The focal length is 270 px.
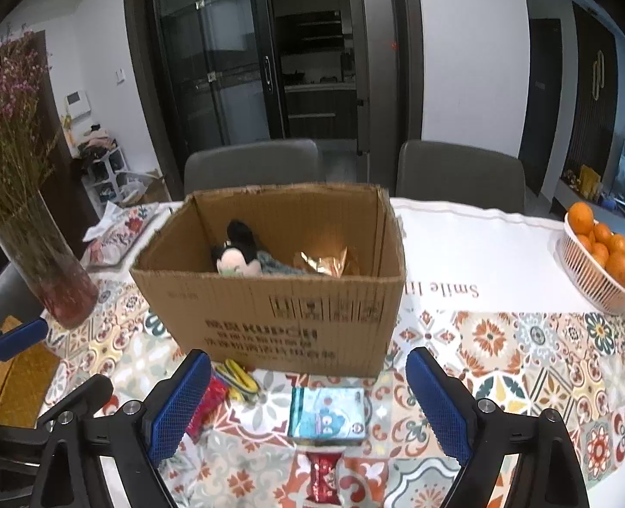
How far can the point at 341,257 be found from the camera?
313 mm

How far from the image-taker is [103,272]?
1.471 feet

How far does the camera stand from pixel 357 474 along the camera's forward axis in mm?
181

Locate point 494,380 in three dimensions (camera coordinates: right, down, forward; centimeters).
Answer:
(21.4, 14.2, 23.1)

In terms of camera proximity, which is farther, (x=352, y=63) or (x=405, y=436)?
(x=352, y=63)

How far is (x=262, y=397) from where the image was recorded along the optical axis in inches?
9.91

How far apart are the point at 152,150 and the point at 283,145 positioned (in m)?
1.337

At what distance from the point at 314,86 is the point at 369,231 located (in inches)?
118.96

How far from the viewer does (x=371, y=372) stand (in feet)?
0.810

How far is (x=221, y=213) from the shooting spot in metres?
0.315

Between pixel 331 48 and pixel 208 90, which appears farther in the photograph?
pixel 331 48

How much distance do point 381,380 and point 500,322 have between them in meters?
0.195

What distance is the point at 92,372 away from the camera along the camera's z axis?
0.266 meters

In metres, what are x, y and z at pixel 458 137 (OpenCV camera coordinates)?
(0.733, -0.603, 1.106)

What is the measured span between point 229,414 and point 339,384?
0.408 ft

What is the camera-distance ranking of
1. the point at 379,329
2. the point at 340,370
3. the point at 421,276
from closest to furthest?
the point at 379,329, the point at 340,370, the point at 421,276

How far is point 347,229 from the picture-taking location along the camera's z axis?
0.310m

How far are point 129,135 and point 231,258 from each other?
67.33 inches

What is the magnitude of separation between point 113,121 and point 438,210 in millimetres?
1938

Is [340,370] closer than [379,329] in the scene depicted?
No

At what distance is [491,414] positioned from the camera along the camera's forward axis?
0.191 feet

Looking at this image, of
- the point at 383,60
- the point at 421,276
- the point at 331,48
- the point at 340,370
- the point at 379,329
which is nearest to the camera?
the point at 379,329

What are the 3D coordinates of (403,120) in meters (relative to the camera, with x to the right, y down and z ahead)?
(0.479, -0.713, 1.225)
